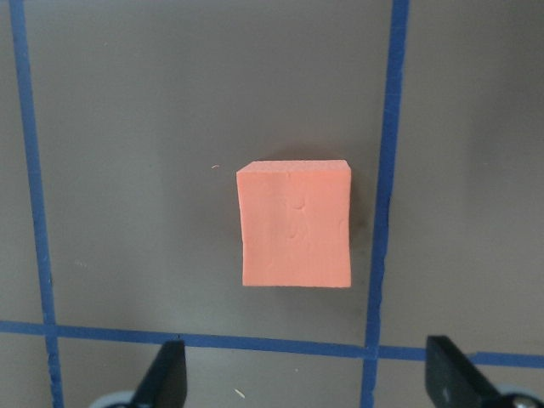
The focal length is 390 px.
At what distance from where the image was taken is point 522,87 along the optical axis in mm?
228

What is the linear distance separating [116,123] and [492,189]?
9.50 inches

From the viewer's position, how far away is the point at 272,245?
20.3 cm

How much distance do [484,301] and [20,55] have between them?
342 millimetres

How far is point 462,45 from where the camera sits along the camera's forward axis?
0.743 feet

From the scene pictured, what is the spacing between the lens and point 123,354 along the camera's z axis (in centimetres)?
29.4

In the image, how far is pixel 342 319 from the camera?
0.884ft

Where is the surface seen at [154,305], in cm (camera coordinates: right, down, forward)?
(-8.5, 7.2, 28.3)

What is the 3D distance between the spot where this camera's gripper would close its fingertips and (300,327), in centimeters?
11.7

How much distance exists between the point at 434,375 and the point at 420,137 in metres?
0.15

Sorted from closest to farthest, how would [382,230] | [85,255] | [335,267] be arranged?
[335,267]
[382,230]
[85,255]

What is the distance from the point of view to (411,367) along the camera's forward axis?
0.27 meters

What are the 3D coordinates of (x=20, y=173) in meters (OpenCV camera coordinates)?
(-0.175, -0.022, 0.273)

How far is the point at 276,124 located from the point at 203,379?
192 millimetres

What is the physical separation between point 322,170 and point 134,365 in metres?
0.21

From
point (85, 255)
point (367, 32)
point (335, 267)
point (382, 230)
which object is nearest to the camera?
point (335, 267)

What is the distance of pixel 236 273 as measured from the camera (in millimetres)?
271

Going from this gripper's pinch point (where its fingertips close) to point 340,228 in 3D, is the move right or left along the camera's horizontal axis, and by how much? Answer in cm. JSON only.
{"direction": "right", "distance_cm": 2.1}

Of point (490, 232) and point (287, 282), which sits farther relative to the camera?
point (490, 232)

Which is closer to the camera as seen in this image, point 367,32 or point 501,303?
point 367,32

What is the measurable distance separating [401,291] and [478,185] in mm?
82

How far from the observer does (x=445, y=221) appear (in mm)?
248

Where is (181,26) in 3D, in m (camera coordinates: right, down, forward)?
(-0.056, -0.109, 0.241)

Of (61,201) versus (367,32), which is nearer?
(367,32)

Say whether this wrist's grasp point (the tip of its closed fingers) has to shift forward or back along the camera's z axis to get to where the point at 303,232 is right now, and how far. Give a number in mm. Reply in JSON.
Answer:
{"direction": "forward", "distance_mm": 39}

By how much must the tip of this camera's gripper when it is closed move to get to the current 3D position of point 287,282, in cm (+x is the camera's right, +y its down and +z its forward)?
(-0.5, -1.7, 4.6)

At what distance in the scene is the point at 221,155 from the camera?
0.837 ft
